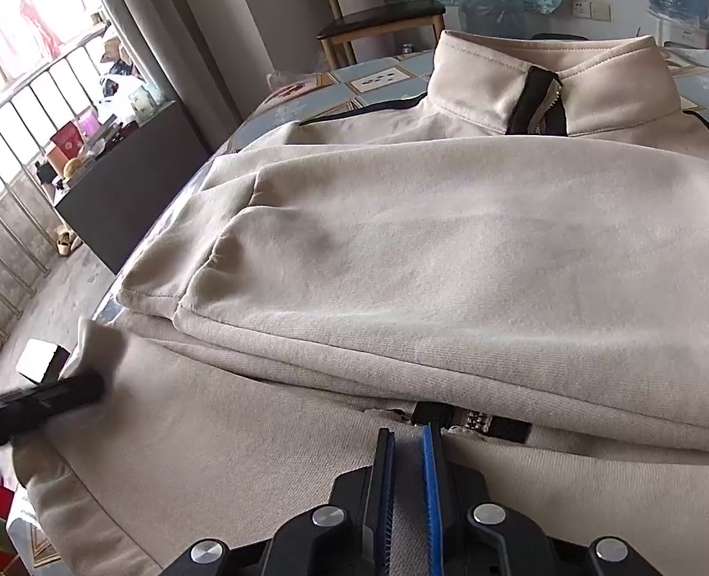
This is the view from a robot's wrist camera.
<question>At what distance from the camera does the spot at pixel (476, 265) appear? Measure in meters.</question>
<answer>About 0.163 m</answer>
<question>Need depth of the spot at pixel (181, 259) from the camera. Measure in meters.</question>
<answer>About 0.231 m</answer>
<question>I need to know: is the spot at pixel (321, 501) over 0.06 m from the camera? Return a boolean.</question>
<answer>True</answer>
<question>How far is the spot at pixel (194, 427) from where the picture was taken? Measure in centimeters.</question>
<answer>About 15.2 cm</answer>
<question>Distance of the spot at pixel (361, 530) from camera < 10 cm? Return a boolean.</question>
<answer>True</answer>
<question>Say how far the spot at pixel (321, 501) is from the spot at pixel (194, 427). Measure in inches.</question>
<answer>About 2.6 in</answer>
